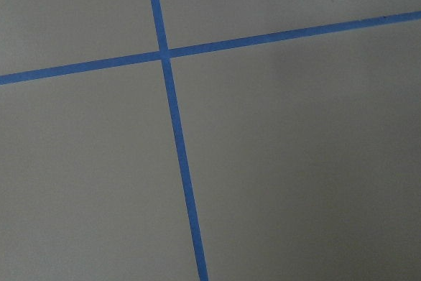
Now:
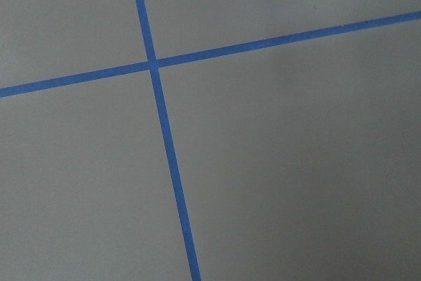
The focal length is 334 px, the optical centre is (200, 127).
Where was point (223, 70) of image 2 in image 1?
[236, 63]
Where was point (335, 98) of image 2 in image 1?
[349, 95]
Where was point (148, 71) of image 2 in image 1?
[159, 61]
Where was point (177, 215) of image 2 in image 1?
[185, 209]
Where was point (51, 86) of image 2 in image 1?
[59, 74]
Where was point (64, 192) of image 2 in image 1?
[70, 183]
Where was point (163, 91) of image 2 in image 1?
[174, 82]
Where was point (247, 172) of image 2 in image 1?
[258, 168]
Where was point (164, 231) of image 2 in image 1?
[172, 225]
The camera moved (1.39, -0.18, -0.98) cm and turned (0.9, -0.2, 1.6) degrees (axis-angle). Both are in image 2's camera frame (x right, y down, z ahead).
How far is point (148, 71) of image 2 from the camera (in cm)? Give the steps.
Same point in image 1: (159, 61)
Lens distortion: small
Corrected for the turn = (159, 61) rotated by (-0.9, 0.2, -1.6) degrees = (159, 68)
Disparity in x = 159 - 148 = 11 px
Pixels from centre = 159 - 200 = -41 px
Depth = (focal length · move right - pixels from centre · move ahead) / disparity = (334 · 1.39 - (-41) · (-0.98)) / 11 = (464.26 - 40.18) / 11 = 424.08 / 11 = 38.6 cm
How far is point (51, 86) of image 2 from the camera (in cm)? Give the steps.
Same point in image 1: (59, 74)
Lens distortion: small
Corrected for the turn = (59, 74) rotated by (-0.9, 0.2, -1.6) degrees = (59, 83)
Disparity in x = 59 - 51 = 8 px, too small to triangulate
Depth by eye ≈ 38.1 cm
